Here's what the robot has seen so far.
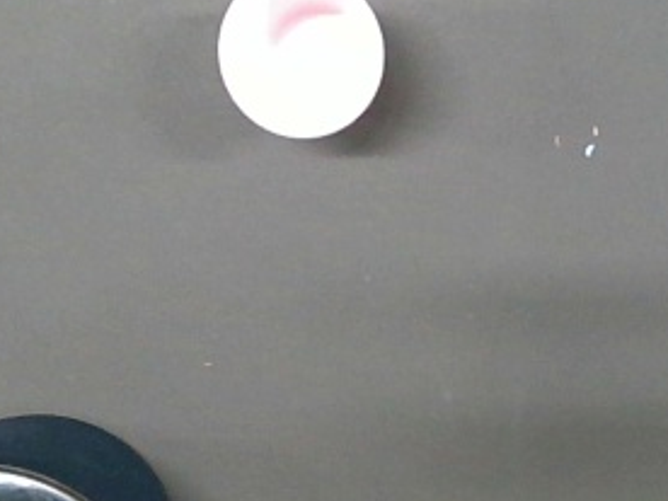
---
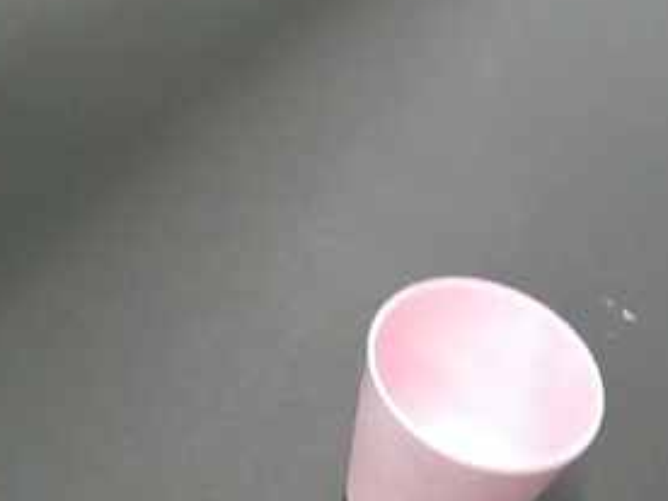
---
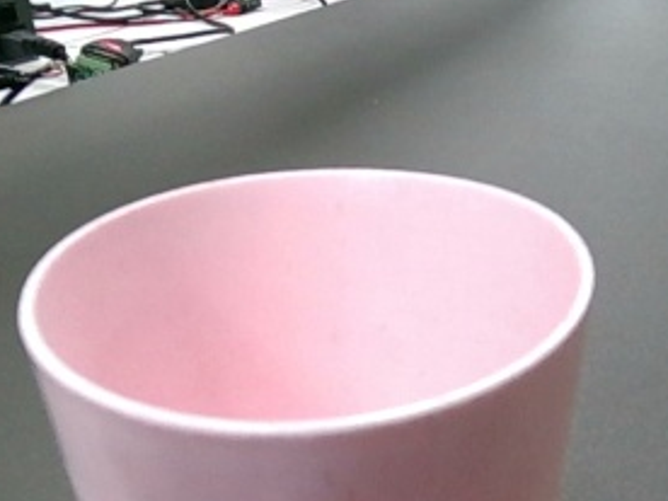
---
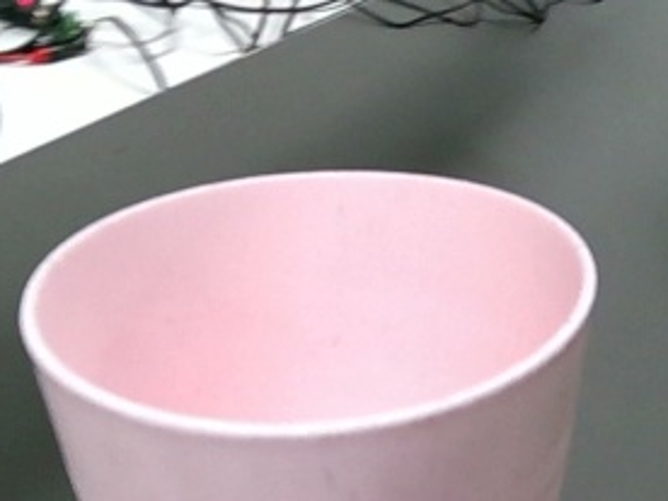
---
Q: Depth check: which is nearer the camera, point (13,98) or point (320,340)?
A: Point (320,340).
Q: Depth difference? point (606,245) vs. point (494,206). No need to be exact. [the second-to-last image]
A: 204 millimeters.
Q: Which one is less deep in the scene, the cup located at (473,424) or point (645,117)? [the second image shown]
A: The cup located at (473,424).
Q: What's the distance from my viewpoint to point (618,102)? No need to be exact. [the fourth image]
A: 1001 millimeters.
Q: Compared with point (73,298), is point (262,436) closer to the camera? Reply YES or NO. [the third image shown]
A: YES.
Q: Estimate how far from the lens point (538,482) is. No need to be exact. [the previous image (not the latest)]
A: 109 millimeters.
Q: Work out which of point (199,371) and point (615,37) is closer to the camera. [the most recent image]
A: Point (199,371).
